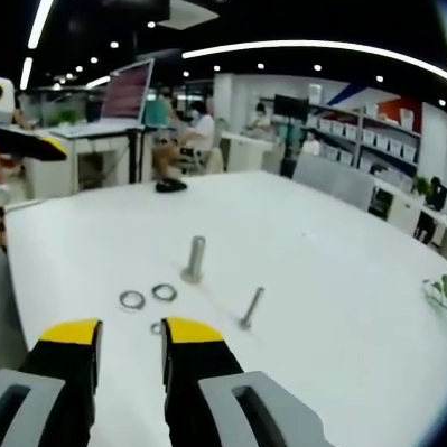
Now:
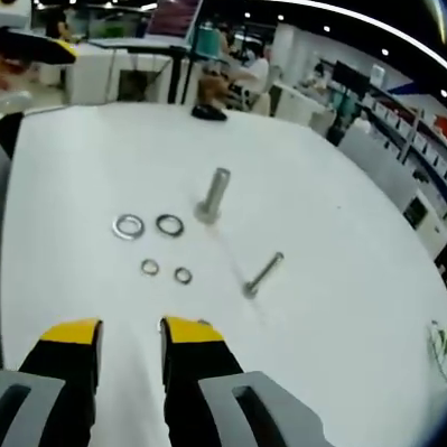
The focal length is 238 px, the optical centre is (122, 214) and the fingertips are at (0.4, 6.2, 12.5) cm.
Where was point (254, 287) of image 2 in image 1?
[248, 320]
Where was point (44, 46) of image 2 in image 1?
[33, 143]
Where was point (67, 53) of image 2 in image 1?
[57, 150]
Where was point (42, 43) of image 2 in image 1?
[31, 140]
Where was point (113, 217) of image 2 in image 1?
[116, 296]
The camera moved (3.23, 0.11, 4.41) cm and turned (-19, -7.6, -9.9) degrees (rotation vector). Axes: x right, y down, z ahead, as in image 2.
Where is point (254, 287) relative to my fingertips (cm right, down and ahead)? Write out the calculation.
In image 1: (248, 320)
Lens distortion: too large to triangulate
Depth by eye: about 19.4 cm
Right of the camera: about 12.6 cm
Down from the camera: about 6.9 cm
Offset = (right, down, depth) - fingertips = (12.6, 6.9, 19.4) - (0.4, 6.2, 12.5) = (12.2, 0.7, 6.9) cm
Would closing now pinch that exact spot? no
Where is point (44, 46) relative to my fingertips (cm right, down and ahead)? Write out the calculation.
In image 1: (33, 143)
Lens distortion: too large to triangulate
Depth by eye: about 18.9 cm
Right of the camera: about -8.1 cm
Down from the camera: about -17.3 cm
Offset = (right, down, depth) - fingertips = (-8.1, -17.3, 18.9) - (0.4, 6.2, 12.5) = (-8.5, -23.5, 6.4) cm
Would closing now pinch that exact spot? no
